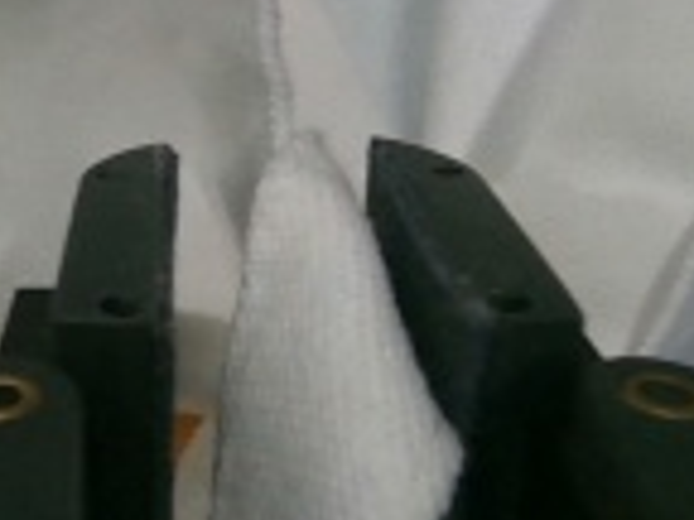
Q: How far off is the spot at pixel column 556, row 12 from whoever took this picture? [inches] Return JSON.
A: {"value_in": 5.7}
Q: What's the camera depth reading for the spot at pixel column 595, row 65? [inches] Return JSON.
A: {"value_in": 5.9}
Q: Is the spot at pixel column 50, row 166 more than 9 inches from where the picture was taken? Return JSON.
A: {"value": false}
